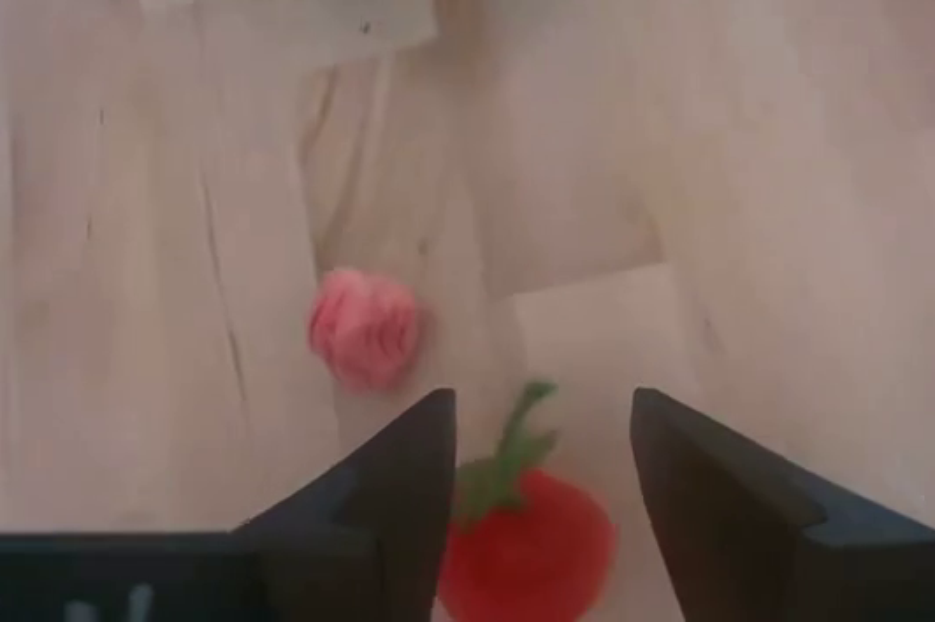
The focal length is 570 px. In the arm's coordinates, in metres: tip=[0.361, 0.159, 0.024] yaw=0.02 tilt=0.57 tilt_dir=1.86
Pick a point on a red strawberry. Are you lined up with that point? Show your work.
Red strawberry: at (531, 538)
Spot straight below the gripper: (562, 407)
Error right in the image ≈ -0.007 m
Error up in the image ≈ -0.029 m
Image right, in the arm's axes = (cos(yaw), sin(yaw)) = (cos(0.02), sin(0.02)) = (1.000, 0.020)
Image up, in the arm's axes = (-sin(yaw), cos(yaw)) = (-0.020, 1.000)
Move = error right · image right + error up · image up = -0.007 · (1.000, 0.020) + (-0.029) · (-0.020, 1.000) = (-0.006, -0.029) m
Target = tip + move = (0.361, 0.159) + (-0.006, -0.029) = (0.355, 0.130) m
Distance to move = √((-0.006)² + (-0.029)²) = 0.030 m
Lined up (within 0.02 m)? 0.030 ≥ 0.02, so no
